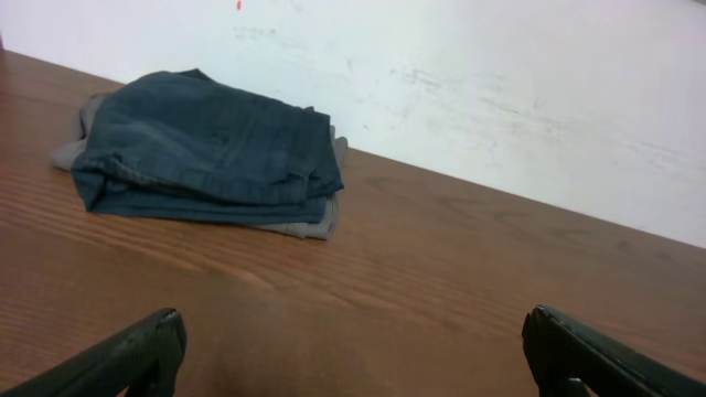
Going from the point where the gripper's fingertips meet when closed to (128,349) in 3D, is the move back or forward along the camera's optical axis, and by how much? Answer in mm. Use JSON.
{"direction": "back", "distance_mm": 24}

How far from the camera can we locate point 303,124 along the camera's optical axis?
48.0 centimetres

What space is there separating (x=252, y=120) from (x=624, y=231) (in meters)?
0.684

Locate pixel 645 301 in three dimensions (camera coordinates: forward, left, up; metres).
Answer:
(0.478, -0.392, -0.139)

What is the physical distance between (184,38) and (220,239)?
0.360m

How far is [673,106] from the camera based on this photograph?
55.3cm

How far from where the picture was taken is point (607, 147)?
591mm

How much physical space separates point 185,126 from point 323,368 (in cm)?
30.8

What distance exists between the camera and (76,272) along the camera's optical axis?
270 millimetres

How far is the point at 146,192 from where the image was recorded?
0.340 metres

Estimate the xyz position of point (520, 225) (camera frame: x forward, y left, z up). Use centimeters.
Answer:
(55.7, -25.7, -4.2)

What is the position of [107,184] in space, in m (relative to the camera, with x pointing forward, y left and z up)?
(0.332, 0.232, 0.013)

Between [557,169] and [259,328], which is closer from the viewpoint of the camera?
[259,328]

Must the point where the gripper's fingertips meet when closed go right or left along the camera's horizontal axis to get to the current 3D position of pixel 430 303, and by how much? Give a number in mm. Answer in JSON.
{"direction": "right", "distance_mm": 75}

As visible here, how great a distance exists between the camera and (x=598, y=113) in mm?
563

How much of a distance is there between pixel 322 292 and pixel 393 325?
7.0cm

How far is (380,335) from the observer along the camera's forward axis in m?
0.305

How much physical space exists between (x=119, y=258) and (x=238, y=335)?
0.121 metres

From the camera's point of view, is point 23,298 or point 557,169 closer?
point 23,298

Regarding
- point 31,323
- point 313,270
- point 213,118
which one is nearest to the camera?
point 31,323

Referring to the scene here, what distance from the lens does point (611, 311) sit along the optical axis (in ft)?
1.428

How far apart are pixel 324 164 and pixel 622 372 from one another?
15.15 inches

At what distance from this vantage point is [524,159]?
60.7 centimetres

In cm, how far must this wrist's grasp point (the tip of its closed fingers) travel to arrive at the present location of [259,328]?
20.7

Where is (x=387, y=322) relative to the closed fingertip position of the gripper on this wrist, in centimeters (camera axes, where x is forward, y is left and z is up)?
(22.5, -3.0, -7.7)

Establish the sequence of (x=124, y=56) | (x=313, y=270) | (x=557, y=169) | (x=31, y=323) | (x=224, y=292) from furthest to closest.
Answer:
(x=557, y=169) → (x=124, y=56) → (x=313, y=270) → (x=224, y=292) → (x=31, y=323)

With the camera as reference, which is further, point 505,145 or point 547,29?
point 505,145
